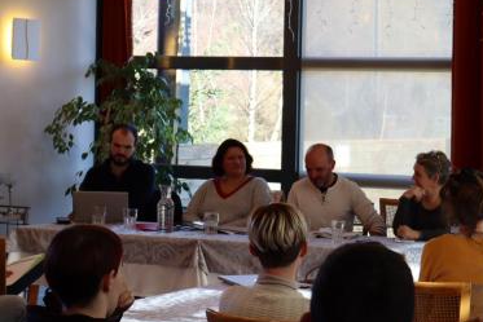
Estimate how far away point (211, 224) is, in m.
6.801
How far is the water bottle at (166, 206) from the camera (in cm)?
689.8
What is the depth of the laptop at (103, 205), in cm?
711.3
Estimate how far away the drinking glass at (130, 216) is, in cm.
699.6
